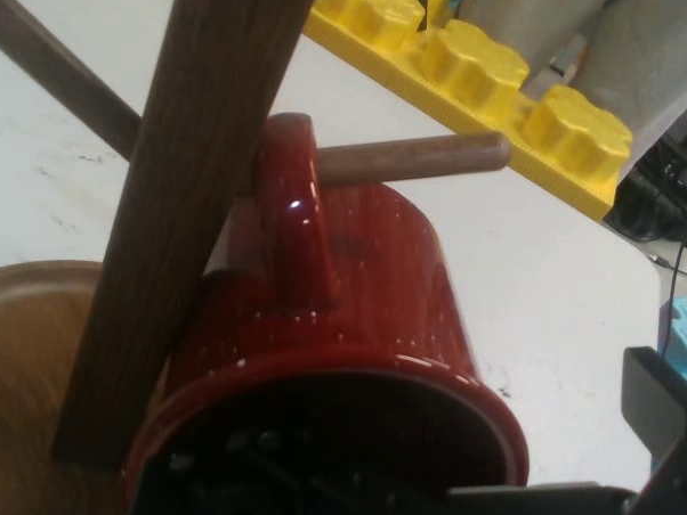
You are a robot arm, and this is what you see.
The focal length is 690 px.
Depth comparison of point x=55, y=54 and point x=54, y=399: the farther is point x=54, y=399.
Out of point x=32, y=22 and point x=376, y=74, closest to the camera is point x=32, y=22.
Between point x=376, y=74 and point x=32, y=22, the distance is twenty-eight inches.
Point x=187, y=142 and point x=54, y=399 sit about five inches from each other.
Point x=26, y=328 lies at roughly ten inches from the camera.
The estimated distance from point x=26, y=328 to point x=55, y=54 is five inches.
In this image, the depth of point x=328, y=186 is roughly six inches.
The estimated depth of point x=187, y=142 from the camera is five inches.
